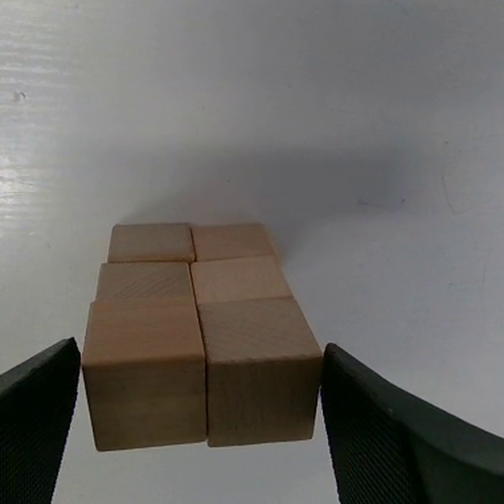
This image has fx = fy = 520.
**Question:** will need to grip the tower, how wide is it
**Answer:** 5.9 cm.

